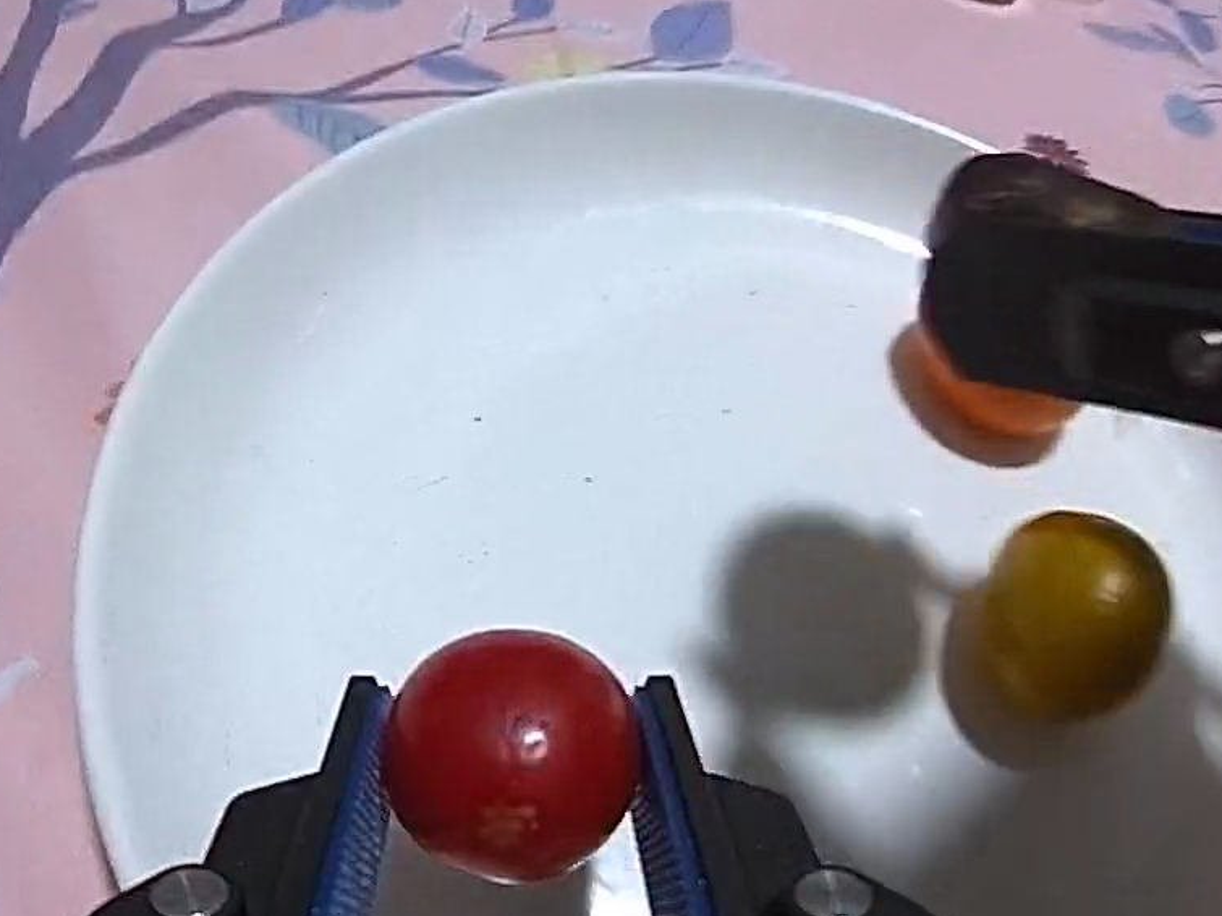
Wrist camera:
If this photo were flipped left to right, would the red round fruit at column 507, row 738 appear to the left or right of the big yellow-orange fruit at column 1073, row 599? -> Right.
A sideways reach starts at the big yellow-orange fruit at column 1073, row 599 and ends at the red round fruit at column 507, row 738. Which image direction is that, right or left? -> Left.
